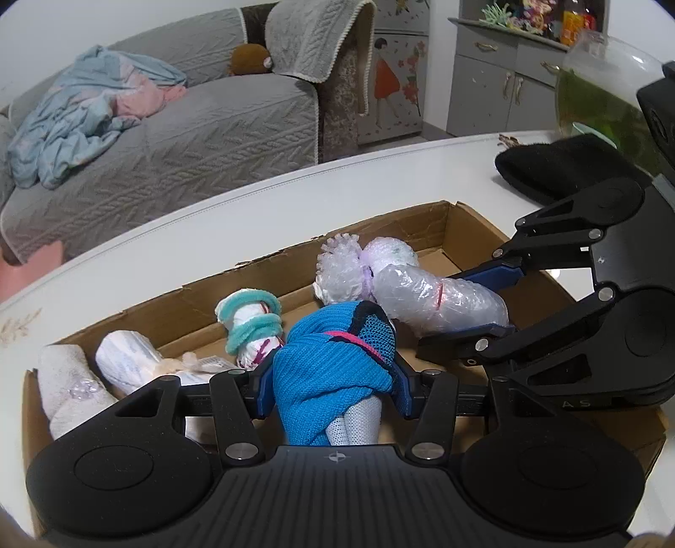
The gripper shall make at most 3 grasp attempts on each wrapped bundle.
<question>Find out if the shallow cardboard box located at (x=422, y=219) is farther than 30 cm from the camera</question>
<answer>No.</answer>
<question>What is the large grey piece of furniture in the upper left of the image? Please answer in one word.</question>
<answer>Sofa</answer>
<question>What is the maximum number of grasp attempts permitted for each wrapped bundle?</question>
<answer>3 grasp attempts</answer>
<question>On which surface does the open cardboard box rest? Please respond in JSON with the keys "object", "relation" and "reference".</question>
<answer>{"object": "open cardboard box", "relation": "on", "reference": "white table"}</answer>
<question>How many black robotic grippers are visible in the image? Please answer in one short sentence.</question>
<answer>Two black robotic grippers are visible.</answer>
